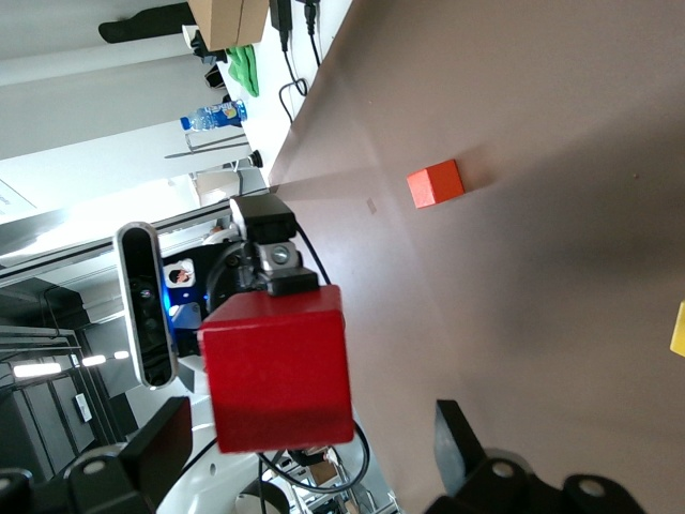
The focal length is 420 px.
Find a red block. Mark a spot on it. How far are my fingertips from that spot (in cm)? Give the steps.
Where the fingertips would meet: at (317, 409), depth: about 16.4 cm
Red block: at (274, 353), depth: about 14.1 cm
Ahead = object depth - fingertip depth = 14.1 - 16.4 = -2.3 cm
Right of the fingertips: about -1.3 cm
Down from the fingertips: about -2.7 cm
Distance = sqrt(ahead^2 + right^2 + down^2) = sqrt((-2.3)^2 + (-1.3)^2 + (-2.7)^2) = 3.8 cm
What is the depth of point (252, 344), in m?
0.140
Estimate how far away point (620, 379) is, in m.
0.425
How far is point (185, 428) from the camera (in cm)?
14.6
